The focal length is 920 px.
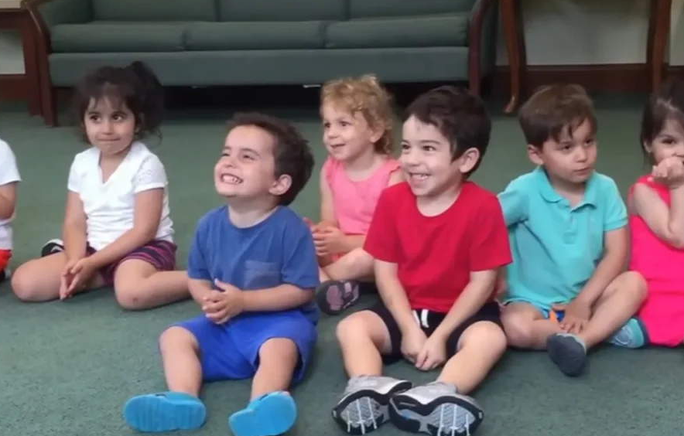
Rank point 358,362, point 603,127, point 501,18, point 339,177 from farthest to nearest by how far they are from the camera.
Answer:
point 501,18 > point 603,127 > point 339,177 > point 358,362

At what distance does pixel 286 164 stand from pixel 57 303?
775 mm

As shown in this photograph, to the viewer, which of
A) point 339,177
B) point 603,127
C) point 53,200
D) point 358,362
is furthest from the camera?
point 603,127

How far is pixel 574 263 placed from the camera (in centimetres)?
178

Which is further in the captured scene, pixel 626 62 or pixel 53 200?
pixel 626 62

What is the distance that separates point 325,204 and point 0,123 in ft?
9.17

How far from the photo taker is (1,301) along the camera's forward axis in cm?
211

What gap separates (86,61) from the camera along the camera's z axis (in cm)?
423

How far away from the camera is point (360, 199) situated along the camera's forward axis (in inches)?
83.5

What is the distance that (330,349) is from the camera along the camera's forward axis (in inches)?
70.3

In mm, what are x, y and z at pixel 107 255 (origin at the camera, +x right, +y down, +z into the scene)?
(-531, 85, 2090)

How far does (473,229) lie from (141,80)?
2.98 ft

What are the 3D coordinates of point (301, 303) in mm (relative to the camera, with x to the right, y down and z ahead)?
(-73, 154, 1660)

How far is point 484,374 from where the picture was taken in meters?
1.56

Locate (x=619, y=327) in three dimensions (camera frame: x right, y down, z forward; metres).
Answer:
(0.52, 0.20, 1.73)

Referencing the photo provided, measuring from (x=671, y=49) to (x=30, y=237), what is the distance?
3528 mm

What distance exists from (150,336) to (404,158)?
2.10 ft

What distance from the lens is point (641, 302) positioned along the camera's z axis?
1742 millimetres

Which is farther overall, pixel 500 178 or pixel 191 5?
pixel 191 5

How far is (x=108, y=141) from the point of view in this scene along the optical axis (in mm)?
2103

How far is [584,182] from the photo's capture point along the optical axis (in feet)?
5.86

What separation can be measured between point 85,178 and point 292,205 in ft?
2.61

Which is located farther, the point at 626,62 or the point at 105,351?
the point at 626,62
